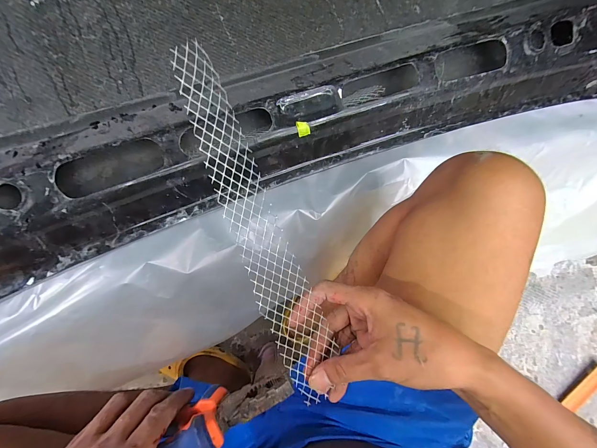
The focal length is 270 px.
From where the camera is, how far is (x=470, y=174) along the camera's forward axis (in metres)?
0.264

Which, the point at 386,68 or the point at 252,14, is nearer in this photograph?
the point at 386,68

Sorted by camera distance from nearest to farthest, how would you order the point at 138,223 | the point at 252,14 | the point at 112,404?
the point at 112,404, the point at 138,223, the point at 252,14

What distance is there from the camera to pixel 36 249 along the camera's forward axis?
359 millimetres

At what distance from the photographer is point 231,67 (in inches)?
16.92

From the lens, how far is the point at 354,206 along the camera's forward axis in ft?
1.499

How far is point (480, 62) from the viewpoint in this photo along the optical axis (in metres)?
0.477

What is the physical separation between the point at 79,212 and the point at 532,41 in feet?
2.371

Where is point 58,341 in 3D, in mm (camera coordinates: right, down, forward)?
(-343, 169, 384)

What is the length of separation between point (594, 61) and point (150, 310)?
85.6cm

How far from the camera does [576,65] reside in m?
0.455

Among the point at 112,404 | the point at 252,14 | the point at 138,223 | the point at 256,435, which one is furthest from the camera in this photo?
the point at 252,14

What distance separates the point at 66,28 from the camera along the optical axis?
0.407 m

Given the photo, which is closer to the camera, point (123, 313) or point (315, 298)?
point (315, 298)

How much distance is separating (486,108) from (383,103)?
0.692 feet

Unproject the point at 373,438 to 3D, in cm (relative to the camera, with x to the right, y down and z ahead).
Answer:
(8.3, 23.8, 29.8)

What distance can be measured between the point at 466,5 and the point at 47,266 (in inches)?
31.00

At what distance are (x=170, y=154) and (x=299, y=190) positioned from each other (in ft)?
0.630

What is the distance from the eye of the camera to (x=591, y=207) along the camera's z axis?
584 mm

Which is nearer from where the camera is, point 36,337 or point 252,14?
point 36,337

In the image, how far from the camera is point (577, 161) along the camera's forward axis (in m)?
0.513

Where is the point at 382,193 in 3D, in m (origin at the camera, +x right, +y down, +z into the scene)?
(0.144, -0.053, 0.459)

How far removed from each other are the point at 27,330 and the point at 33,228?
0.140m
